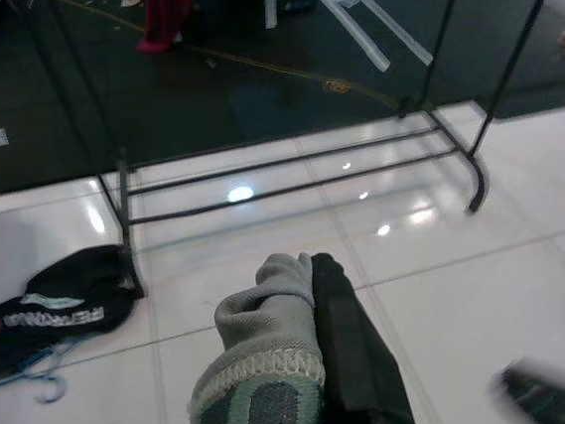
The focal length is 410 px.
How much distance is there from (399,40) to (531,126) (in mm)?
682

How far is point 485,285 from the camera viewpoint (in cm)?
102.4

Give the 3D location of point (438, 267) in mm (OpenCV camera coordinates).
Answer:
(412, 146, 1054)

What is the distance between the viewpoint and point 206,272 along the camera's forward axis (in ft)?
3.383

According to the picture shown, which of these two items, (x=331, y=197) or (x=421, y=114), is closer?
(x=331, y=197)

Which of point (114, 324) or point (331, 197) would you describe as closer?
point (114, 324)

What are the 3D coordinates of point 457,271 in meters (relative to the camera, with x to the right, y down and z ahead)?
(0.459, 0.156, 1.050)

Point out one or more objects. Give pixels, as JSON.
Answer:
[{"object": "garment", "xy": [271, 381]}]

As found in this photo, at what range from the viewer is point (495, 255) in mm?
1084

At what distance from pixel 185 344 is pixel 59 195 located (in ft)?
2.141

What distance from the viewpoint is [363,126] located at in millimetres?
1421

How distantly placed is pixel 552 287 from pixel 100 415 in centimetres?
111.3

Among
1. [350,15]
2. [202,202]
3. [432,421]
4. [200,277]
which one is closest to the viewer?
[432,421]

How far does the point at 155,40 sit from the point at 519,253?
5.262ft

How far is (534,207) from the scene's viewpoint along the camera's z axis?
1.199 meters

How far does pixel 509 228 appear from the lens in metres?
1.145

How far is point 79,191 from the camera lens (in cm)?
122.0

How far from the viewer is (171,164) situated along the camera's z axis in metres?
1.291
